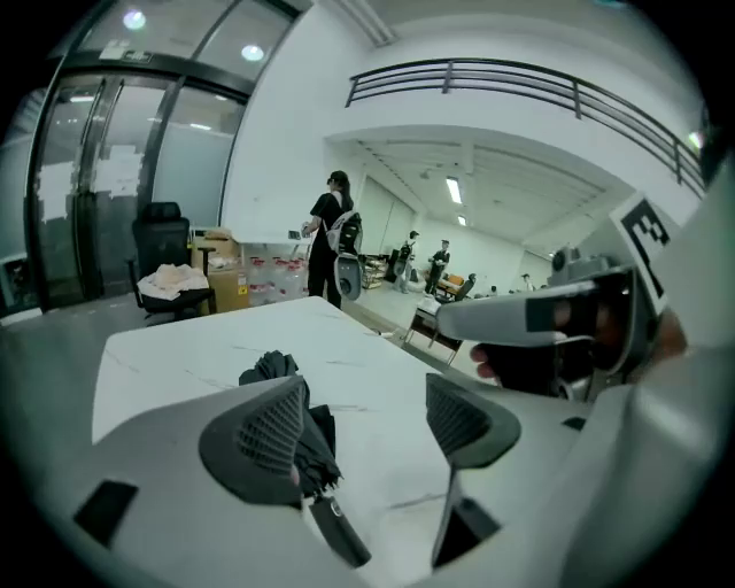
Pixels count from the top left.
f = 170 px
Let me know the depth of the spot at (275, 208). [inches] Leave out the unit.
80.5
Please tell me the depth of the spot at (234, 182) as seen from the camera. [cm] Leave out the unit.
149.7
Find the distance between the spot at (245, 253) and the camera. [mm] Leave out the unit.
1622
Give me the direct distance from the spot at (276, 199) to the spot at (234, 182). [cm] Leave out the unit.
58.6
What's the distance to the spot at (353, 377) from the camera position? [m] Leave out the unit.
0.366
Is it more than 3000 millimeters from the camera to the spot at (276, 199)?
no
